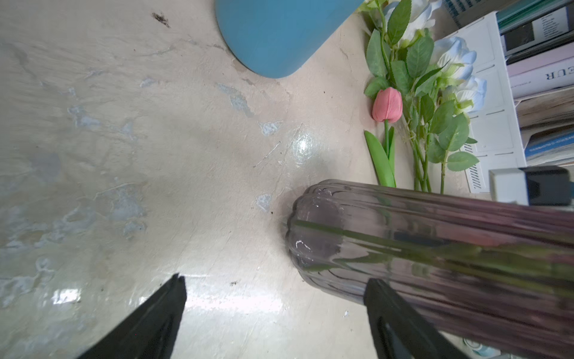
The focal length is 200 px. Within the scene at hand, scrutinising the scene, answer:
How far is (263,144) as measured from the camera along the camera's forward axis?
197 millimetres

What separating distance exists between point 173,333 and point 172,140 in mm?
120

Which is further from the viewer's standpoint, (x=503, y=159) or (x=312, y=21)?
(x=503, y=159)

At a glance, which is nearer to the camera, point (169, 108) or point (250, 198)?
point (169, 108)

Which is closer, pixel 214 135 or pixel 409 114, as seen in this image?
pixel 214 135

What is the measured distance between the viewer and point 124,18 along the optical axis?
147 millimetres

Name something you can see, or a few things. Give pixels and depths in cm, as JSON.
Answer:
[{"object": "pink bloom", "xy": [387, 104], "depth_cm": 26.7}]

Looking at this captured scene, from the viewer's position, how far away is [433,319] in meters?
0.11

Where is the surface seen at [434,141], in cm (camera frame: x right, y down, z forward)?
(27.9, -5.4, 35.5)

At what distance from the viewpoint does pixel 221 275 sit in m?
0.17

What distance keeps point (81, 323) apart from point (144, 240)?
0.176 ft

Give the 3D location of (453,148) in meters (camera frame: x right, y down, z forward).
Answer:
(0.310, -0.043, 0.353)

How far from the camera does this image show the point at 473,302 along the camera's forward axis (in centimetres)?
9.6

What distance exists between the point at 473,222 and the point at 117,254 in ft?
0.70

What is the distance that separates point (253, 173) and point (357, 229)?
10.0cm

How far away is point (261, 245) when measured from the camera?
18.8 centimetres

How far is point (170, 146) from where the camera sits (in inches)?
6.14

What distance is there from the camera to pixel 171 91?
15.9cm
